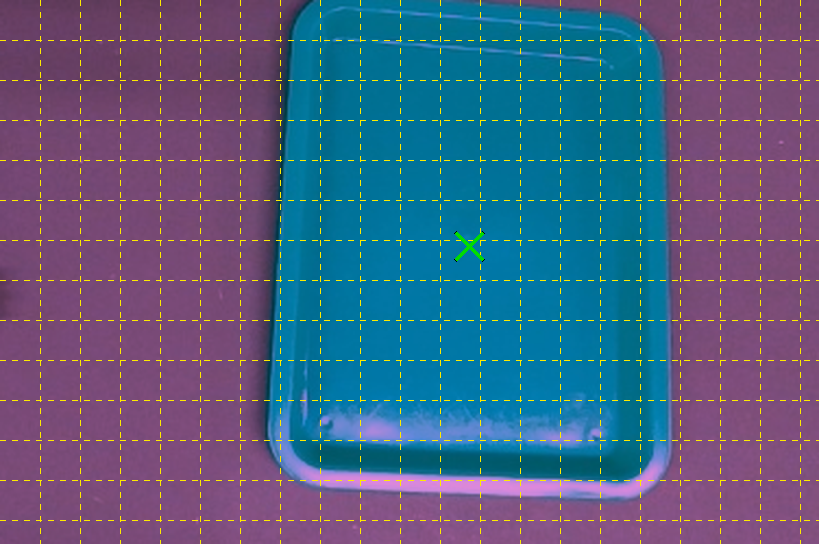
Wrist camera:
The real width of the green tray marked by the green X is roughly 26.8 cm.
